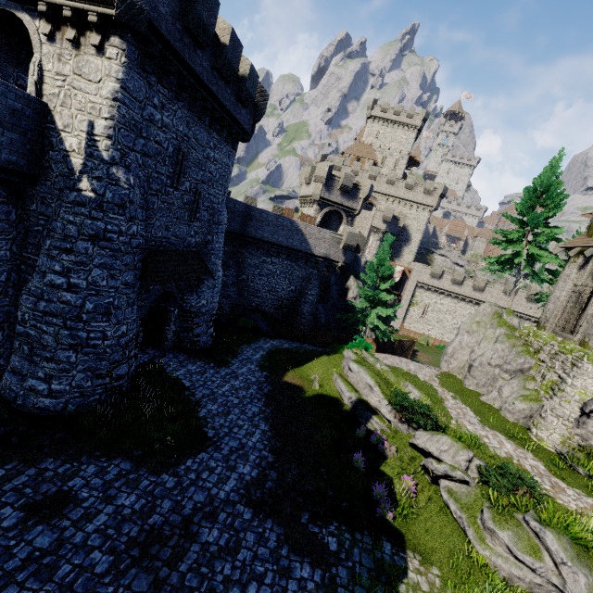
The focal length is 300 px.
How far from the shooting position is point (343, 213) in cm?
3319

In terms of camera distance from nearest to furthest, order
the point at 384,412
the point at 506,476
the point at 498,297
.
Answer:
the point at 506,476 → the point at 384,412 → the point at 498,297

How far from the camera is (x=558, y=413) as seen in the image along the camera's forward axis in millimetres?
14758

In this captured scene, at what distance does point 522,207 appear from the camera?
77.7ft

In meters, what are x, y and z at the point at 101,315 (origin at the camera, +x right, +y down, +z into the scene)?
(-7.55, 0.74, 11.48)

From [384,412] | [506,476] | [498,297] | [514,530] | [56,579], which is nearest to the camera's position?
[56,579]

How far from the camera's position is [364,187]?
3262 centimetres

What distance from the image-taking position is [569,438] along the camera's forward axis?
14250 millimetres

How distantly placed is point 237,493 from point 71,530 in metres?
4.62

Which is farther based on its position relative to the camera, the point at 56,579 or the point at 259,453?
the point at 259,453

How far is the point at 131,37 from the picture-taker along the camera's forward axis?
998cm

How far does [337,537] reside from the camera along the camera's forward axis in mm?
9359

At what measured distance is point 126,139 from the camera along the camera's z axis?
11.0m

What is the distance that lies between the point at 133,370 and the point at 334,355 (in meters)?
13.7

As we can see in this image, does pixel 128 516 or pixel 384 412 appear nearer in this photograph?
pixel 128 516

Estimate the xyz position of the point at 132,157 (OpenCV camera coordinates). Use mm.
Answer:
(-6300, -5336, 11422)

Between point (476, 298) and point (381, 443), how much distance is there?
119 ft

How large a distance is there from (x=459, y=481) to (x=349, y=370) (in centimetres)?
881

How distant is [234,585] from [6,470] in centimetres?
750

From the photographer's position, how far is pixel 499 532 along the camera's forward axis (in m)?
9.29

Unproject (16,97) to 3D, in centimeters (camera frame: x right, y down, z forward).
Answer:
(-922, -654, 975)

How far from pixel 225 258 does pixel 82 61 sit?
16.6 m
